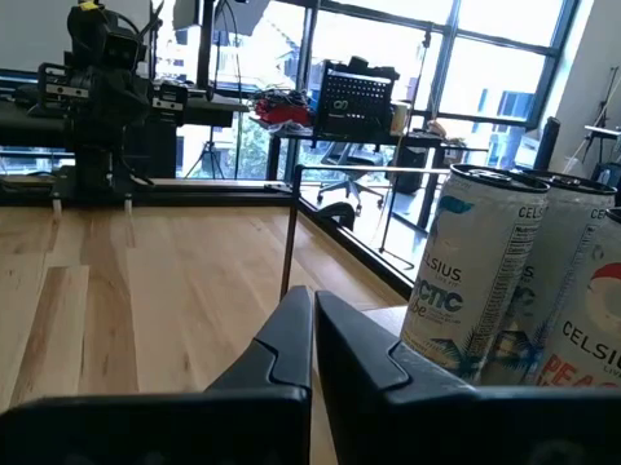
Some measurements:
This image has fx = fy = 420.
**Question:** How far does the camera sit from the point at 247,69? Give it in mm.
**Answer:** 3831 millimeters

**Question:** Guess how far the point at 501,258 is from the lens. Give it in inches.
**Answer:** 9.4 inches

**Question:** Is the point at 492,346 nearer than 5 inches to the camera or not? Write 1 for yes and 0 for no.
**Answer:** 0

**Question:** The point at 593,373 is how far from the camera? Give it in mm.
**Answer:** 202 millimeters

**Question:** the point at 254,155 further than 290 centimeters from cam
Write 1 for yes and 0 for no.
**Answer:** 1

